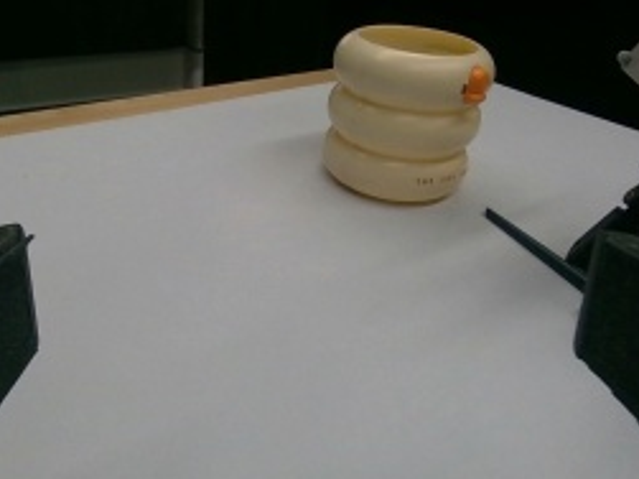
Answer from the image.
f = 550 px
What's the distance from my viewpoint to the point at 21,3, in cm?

approx. 146.5 cm

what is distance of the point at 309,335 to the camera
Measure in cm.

approx. 26.0 cm

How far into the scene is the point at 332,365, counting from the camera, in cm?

approx. 24.5 cm

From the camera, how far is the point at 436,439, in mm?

approx. 222 mm

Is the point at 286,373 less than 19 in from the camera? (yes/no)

yes

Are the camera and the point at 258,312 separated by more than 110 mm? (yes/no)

yes

